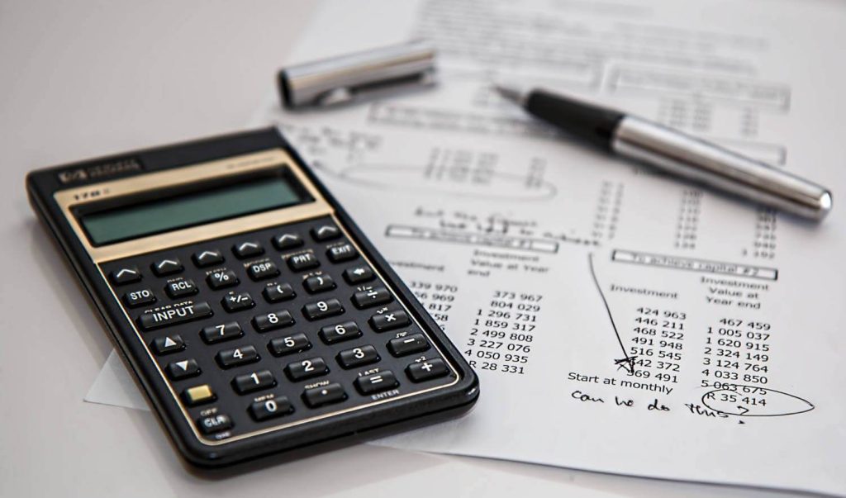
Question: Can you estimate how far the calculator key at (173, 315) is from the calculator keypad at (274, 326) in cm? Roughly is fine.
Answer: Approximately 3 cm

Question: What's the range from the camera to the black pen grip in cm? Roughly is fine.
Answer: Approximately 52 cm

Question: Using depth, how far is the silver pen at (677, 153) from the pen cap at (358, 75) in cm? Roughly is fine.
Answer: Approximately 12 cm

Question: How far does the camera sit from the calculator keypad in cm? Roughly is fine.
Answer: Approximately 42 cm

Question: How far from the black calculator at (247, 297) is the black pen grip at (575, 116) in cm? Roughly is fine.
Answer: Approximately 15 cm

Question: What is the depth value of the pen cap in cm? Roughly is fine.
Answer: Approximately 55 cm

Question: Check if the black calculator at (247, 297) is closer to camera than the point at (331, 13). True or false?
Answer: True

Question: Under 20 cm from the camera, the calculator key at (173, 315)? True or false?
Answer: False

